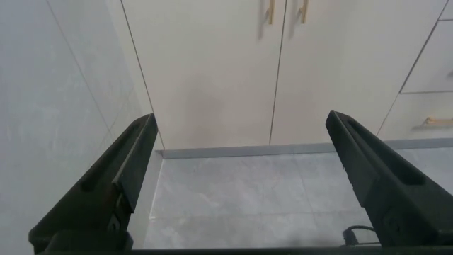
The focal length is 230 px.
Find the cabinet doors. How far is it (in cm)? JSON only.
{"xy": [211, 71], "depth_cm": 66.6}
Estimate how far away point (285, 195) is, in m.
0.829
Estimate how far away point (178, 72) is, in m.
0.667
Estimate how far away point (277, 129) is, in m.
0.818
